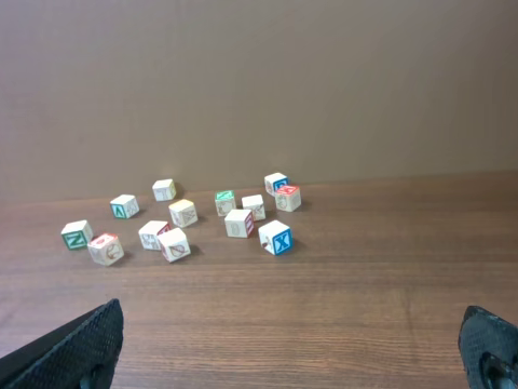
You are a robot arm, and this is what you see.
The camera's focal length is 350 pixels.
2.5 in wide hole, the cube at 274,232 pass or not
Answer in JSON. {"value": true}
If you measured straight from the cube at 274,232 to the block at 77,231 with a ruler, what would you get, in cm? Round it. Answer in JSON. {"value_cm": 30}
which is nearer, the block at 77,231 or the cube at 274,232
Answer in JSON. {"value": "cube"}
